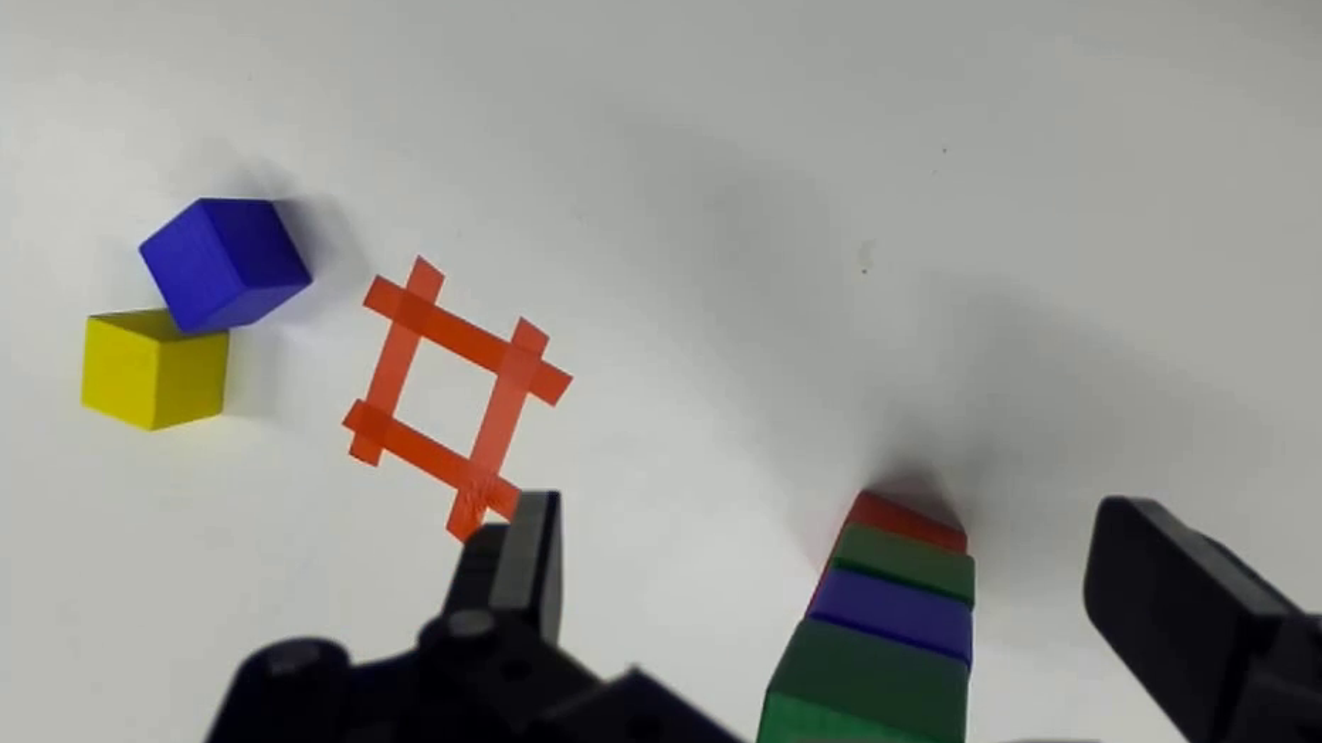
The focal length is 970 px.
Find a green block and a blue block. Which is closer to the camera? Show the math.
Green block: at (877, 553), depth ≈ 35.2 cm
Blue block: at (221, 255), depth ≈ 46.9 cm
Comparison: 35.2 < 46.9
Answer: green block
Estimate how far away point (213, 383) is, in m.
0.54
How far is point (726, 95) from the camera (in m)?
0.42
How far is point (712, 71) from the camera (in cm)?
42.5
